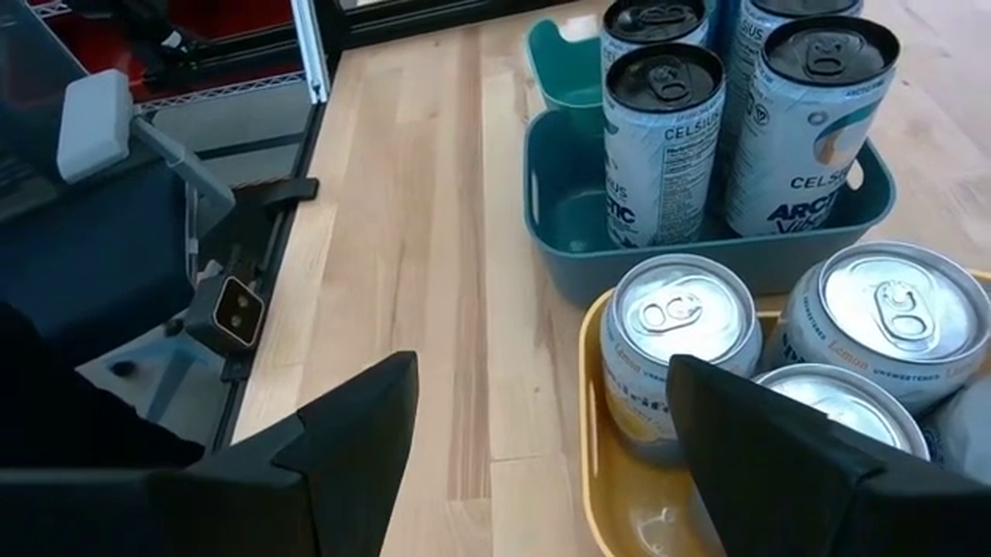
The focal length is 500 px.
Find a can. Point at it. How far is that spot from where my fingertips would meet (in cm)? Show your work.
Where the fingertips would meet: pixel (545, 366), depth ~ 10.9 cm
Can: pixel (666, 87), depth ~ 23.5 cm
Forward = object depth - fingertip depth = 23.5 - 10.9 = 12.6 cm
Right of the fingertips ~ 7.0 cm
Down from the fingertips ~ -11.0 cm
Total distance = sqrt(forward**2 + right**2 + down**2) = sqrt(12.6**2 + 7.0**2 + (-11.0)**2) = 18.1 cm
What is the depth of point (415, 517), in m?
0.297
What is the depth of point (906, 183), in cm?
36.5
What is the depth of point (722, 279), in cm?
21.0
